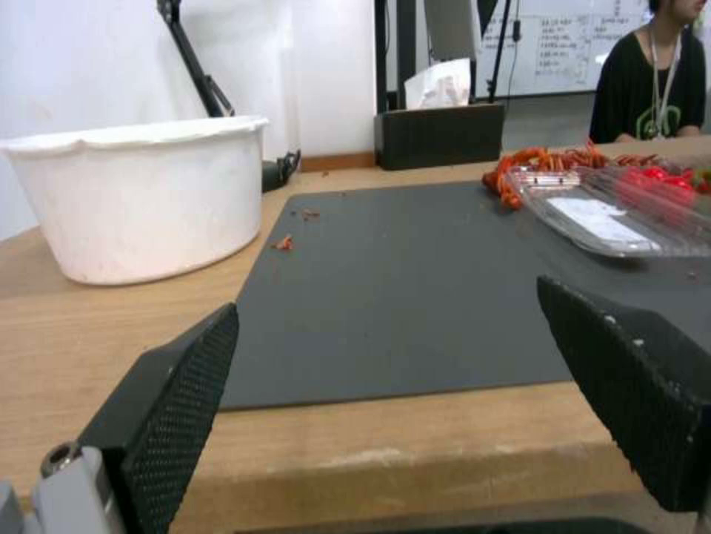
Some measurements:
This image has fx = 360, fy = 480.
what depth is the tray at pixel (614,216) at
30.3cm

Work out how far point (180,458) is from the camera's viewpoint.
8.5cm

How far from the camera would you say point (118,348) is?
22.9cm

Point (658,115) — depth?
157.9cm

